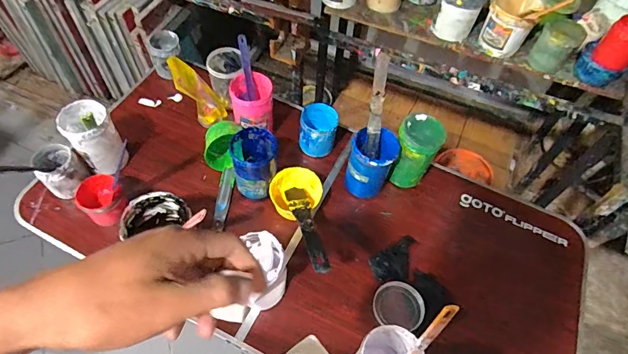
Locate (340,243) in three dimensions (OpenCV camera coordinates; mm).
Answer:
(57, 144, 845)

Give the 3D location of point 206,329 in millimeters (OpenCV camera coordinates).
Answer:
(-77, 110, 276)

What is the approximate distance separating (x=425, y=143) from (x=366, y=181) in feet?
0.486

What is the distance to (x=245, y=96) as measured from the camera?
941mm

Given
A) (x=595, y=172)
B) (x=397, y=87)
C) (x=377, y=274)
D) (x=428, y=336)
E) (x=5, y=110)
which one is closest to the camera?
(x=428, y=336)

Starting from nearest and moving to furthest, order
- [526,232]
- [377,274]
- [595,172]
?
[377,274], [526,232], [595,172]

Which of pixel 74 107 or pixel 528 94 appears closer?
pixel 74 107

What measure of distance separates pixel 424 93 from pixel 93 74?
1.477 meters

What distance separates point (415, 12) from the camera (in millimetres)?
1179

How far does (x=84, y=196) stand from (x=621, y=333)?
1.754m

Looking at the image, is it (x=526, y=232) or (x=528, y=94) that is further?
(x=528, y=94)

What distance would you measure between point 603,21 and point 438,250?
2.428 ft

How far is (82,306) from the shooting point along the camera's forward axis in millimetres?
206

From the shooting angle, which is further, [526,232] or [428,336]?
[526,232]

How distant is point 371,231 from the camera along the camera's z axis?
2.962 feet

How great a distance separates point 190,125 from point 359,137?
1.452 feet

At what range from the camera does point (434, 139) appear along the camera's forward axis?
0.836m

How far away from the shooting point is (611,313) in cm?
140.3

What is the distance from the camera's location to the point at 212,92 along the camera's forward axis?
39.15 inches

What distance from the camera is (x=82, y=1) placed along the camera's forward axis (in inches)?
55.97

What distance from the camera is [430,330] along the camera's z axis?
523mm

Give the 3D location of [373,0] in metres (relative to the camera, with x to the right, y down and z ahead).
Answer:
(0.171, -0.507, 1.145)

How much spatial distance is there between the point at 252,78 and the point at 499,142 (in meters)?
1.251
